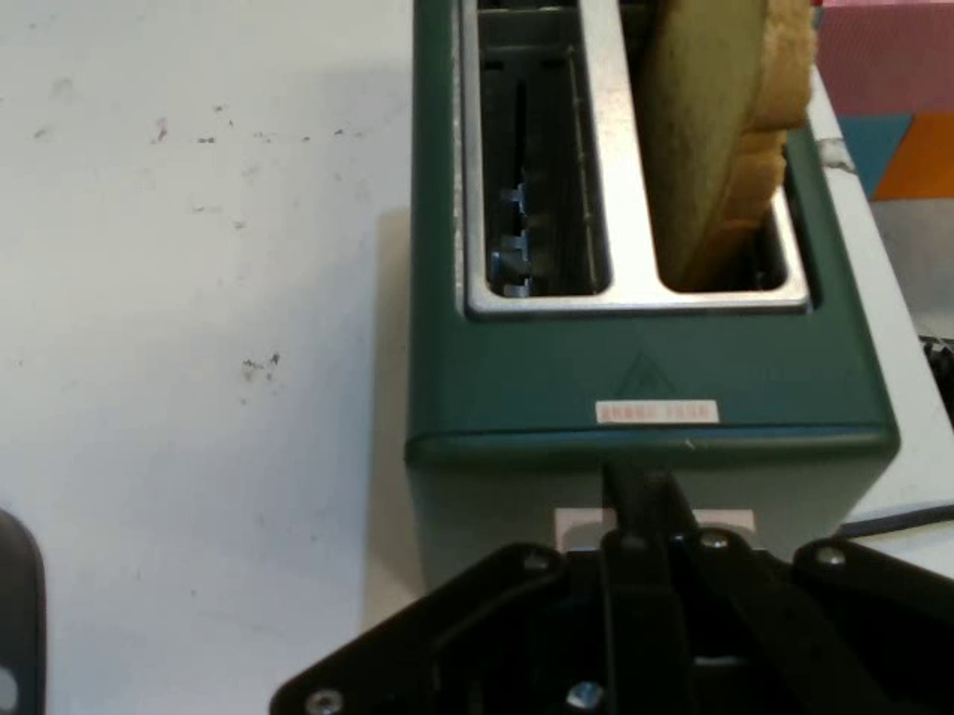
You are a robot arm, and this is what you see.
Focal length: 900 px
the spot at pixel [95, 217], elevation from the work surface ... 0.0 in
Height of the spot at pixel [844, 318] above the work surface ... 6.3 in
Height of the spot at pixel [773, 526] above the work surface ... 4.4 in
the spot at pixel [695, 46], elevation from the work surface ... 6.6 in
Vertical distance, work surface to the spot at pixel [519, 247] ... 2.8 in
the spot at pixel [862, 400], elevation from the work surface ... 6.3 in
